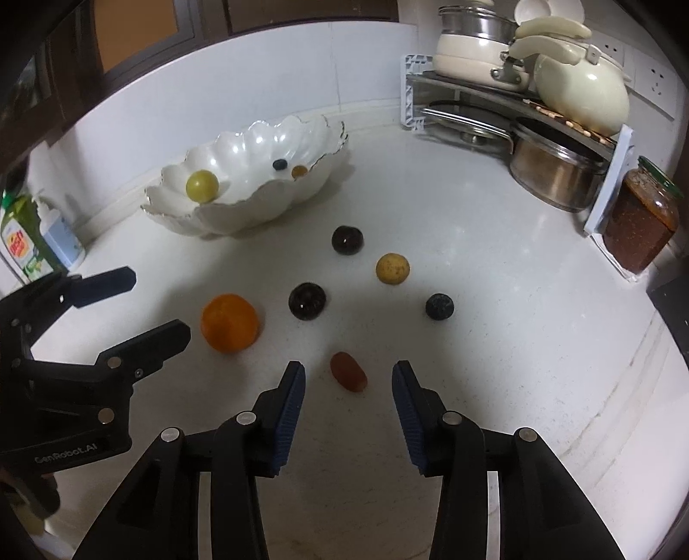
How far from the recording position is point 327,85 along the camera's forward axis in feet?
1.266

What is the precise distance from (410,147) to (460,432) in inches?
17.76

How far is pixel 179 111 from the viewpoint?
1.019 ft

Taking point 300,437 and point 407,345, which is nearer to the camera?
point 300,437

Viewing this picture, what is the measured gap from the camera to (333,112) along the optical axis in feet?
1.421

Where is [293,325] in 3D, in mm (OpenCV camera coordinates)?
(-42, 23, 204)

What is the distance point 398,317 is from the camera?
200 millimetres

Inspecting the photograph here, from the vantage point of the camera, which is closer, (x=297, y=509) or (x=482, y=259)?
(x=297, y=509)

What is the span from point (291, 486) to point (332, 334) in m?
0.113

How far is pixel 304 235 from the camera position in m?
0.268

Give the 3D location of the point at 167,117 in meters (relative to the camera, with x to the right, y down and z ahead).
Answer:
(-0.319, -0.314, 0.306)

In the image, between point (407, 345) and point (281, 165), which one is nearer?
point (407, 345)

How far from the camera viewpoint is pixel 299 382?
0.105 m

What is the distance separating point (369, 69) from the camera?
0.378 m

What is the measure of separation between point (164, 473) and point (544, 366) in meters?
0.232

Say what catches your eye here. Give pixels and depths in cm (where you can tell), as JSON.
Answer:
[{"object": "yellow fruit", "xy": [391, 268], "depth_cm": 20.6}, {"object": "pot rack", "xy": [516, 99], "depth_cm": 24.0}, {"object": "jar", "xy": [639, 218]}, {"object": "red oblong fruit", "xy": [347, 371], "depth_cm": 16.5}, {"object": "blueberry", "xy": [439, 307], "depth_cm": 18.7}]

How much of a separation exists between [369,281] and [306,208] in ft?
0.449

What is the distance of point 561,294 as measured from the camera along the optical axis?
19.8 cm
